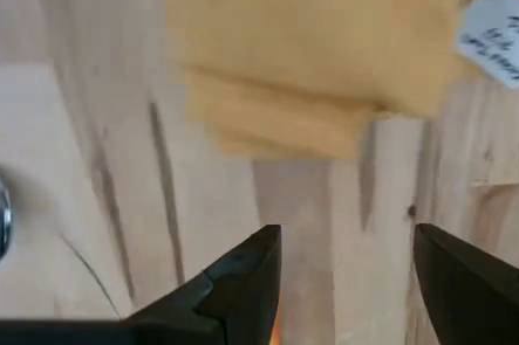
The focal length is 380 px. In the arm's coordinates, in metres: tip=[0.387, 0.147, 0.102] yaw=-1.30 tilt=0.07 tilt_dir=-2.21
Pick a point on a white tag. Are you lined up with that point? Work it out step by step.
White tag: at (504, 33)
Spot straight below the gripper: (325, 137)
Offset right in the image ≈ 0.088 m
Offset up in the image ≈ 0.055 m
Image right, in the arm's axes = (cos(yaw), sin(yaw)) = (cos(-1.30), sin(-1.30)) = (0.267, -0.964)
Image up, in the arm's axes = (-sin(yaw), cos(yaw)) = (0.964, 0.267)
Move = offset right × image right + offset up × image up = 0.088 × (0.267, -0.964) + 0.055 × (0.964, 0.267) = (0.077, -0.070) m
New position = tip + move = (0.387, 0.147) + (0.077, -0.070) = (0.464, 0.077) m
Distance to move = √(0.077² + (-0.070)²) = 0.104 m
Lined up (within 0.02 m)? 0.104 ≥ 0.02, so no
